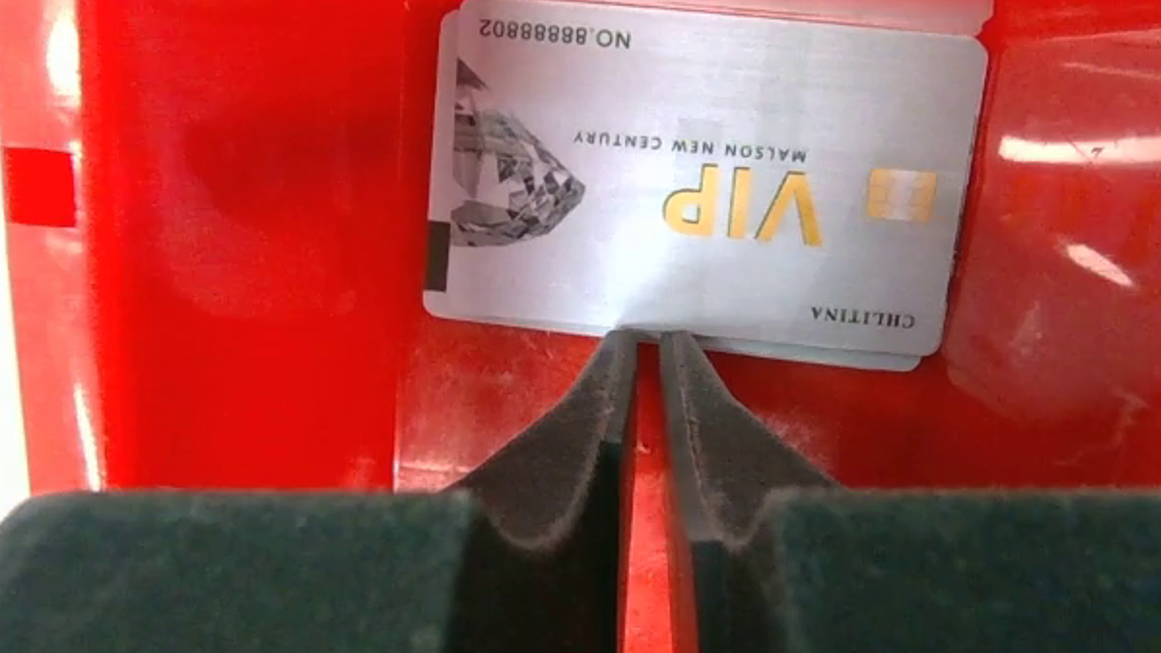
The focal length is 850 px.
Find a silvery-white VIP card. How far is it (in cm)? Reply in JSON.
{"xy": [699, 168], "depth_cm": 14.2}
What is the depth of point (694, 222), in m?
0.14
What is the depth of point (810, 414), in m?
0.15
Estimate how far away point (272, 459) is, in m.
0.12
